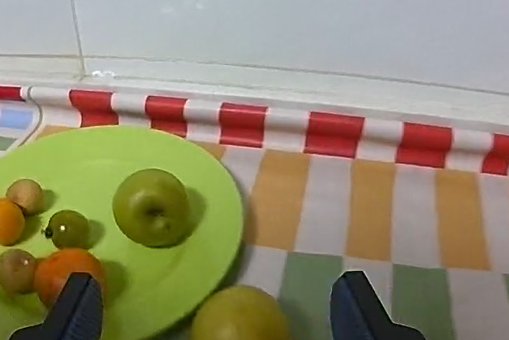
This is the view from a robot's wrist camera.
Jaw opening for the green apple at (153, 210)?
4.9 cm
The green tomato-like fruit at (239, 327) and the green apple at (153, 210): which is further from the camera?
the green apple
